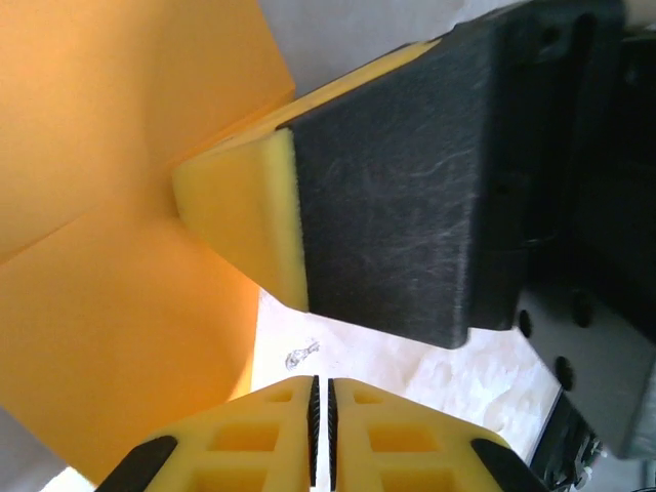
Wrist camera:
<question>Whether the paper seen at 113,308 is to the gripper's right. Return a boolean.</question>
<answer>false</answer>
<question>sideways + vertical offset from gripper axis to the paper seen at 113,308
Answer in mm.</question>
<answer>left 48 mm and up 20 mm</answer>
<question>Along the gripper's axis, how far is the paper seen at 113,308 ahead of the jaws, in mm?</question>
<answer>6 mm</answer>
